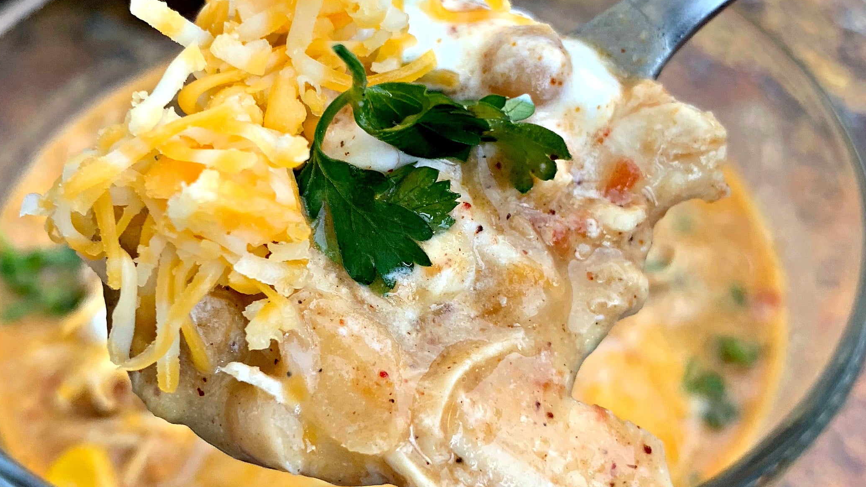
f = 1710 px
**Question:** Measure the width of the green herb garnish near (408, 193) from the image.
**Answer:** approximately 2.6 centimeters

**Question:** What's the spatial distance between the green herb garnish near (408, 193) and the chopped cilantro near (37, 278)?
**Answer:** approximately 9.3 centimeters

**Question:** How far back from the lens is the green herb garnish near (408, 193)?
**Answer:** approximately 18.1 centimeters

